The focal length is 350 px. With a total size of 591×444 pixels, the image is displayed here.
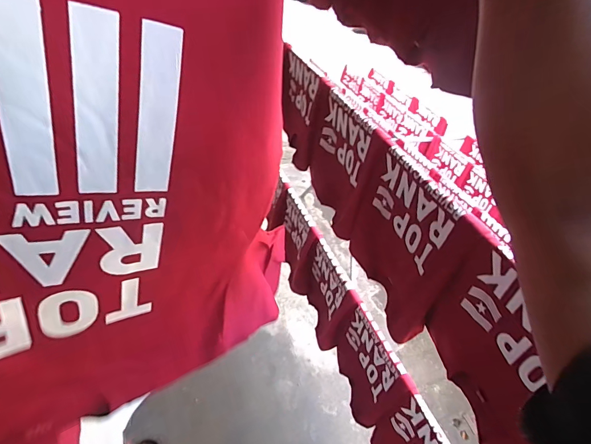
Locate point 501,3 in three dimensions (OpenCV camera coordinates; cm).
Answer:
(12.7, -13.4, 20.1)

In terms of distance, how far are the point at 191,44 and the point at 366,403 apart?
45.22 inches

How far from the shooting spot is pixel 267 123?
0.997 feet

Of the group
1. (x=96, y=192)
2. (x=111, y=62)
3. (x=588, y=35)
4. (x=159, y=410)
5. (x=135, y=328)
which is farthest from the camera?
(x=159, y=410)

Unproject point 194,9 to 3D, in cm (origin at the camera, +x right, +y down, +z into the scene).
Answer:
(-6.3, -13.4, 22.7)

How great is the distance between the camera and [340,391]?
158.8 cm

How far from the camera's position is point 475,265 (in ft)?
1.87

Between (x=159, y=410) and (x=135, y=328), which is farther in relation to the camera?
(x=159, y=410)

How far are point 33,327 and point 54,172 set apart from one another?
0.18 meters

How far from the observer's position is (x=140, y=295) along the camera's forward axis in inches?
15.71

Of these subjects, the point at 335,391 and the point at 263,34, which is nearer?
the point at 263,34

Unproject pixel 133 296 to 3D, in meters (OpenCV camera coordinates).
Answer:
(-0.172, 0.080, 0.392)

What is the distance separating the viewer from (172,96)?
25.6 cm

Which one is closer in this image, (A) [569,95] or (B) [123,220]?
(A) [569,95]

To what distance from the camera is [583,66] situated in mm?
176

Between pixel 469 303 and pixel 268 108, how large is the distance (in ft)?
1.72

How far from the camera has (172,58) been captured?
0.786 ft

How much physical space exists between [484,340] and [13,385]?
66.1 centimetres

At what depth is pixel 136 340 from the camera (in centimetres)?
43.9

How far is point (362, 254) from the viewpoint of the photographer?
0.94m

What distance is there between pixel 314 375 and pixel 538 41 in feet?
5.48

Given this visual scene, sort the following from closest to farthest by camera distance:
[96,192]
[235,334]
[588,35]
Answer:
[588,35], [96,192], [235,334]

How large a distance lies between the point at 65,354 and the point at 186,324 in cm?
12.6
